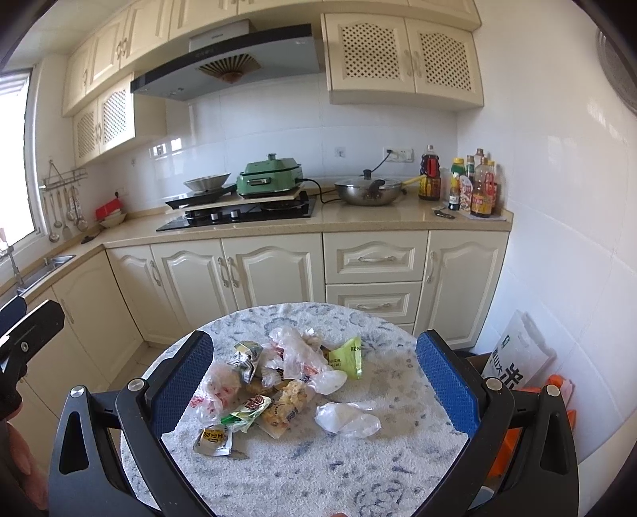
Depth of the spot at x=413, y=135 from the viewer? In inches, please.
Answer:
Roughly 46.3 in from the viewpoint.
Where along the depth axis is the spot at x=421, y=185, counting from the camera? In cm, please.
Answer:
That's 113.7 cm.
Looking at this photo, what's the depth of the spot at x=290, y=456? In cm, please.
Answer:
Around 24.7 cm.
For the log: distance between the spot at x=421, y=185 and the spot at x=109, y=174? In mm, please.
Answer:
Straight line: 2254 mm.
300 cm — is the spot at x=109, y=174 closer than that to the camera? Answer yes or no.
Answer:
yes
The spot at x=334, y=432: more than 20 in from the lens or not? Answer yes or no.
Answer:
no
